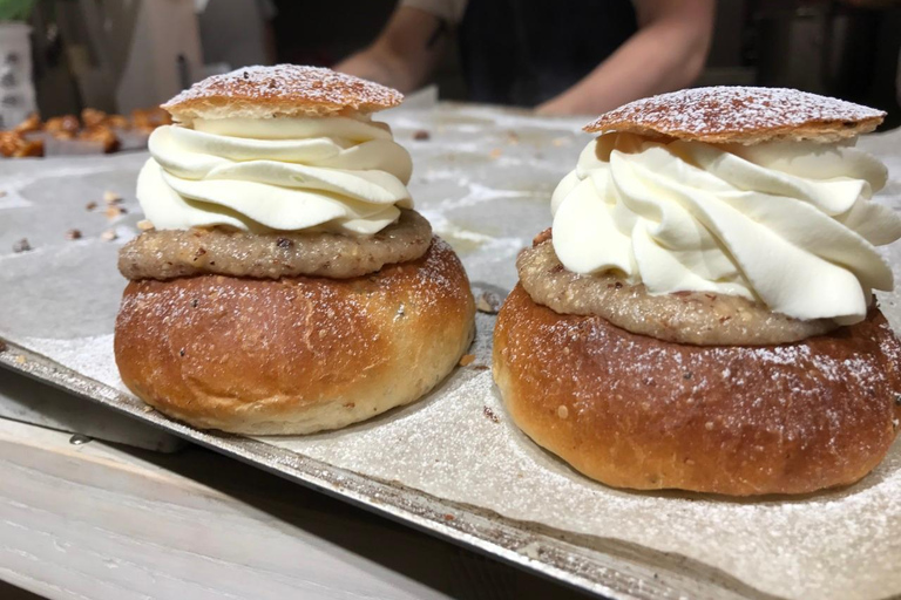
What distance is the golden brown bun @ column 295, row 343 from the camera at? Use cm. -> 25.0 cm
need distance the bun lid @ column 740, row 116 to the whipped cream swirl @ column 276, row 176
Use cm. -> 11.8 cm
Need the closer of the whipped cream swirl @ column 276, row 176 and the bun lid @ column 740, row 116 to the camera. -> the bun lid
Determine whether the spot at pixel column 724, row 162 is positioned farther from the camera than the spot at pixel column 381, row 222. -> no
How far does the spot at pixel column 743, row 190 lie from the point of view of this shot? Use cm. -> 22.8 cm
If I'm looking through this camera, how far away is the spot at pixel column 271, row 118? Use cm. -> 25.8 cm
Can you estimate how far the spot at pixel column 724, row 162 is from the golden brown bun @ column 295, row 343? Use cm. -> 11.5 cm
